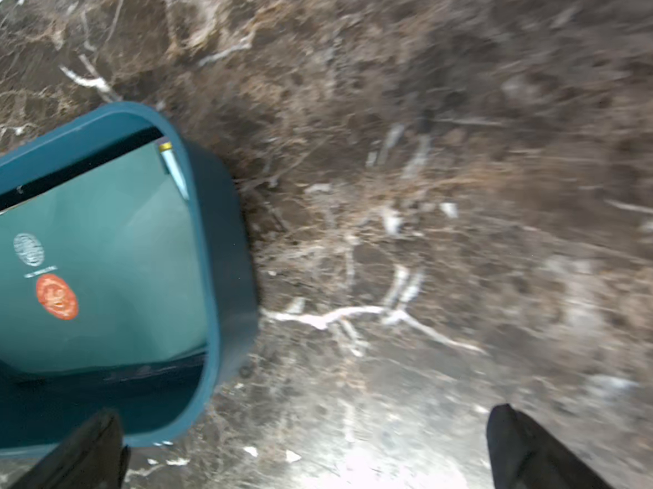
**Distance from the jaw tips to the green envelope at (78,273) along the approach axis? Tell me briefly.**
The axial distance from the jaws to the green envelope at (78,273) is 11.5 cm.

**Would you say the green envelope at (78,273) is left or right of the gripper? Tell me briefly.**
For alignment with the green envelope at (78,273), the direction of travel is left.

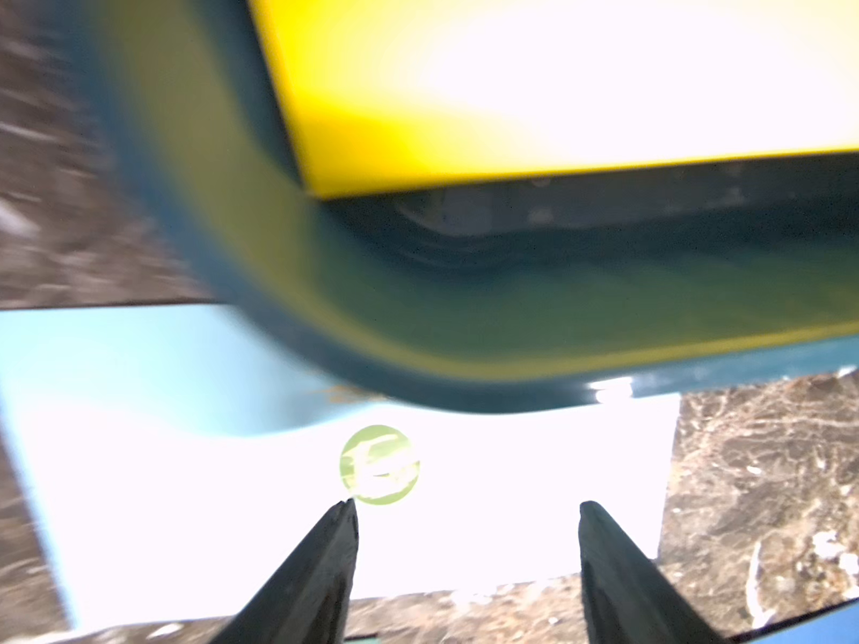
**Distance from the jaw tips to the light blue envelope at (203,474) along the approach axis? Tell me briefly.**
The axial distance from the jaws to the light blue envelope at (203,474) is 2.2 cm.

**Would you say the light blue envelope at (203,474) is left or right of the gripper? Tell me briefly.**
For alignment with the light blue envelope at (203,474), the direction of travel is left.

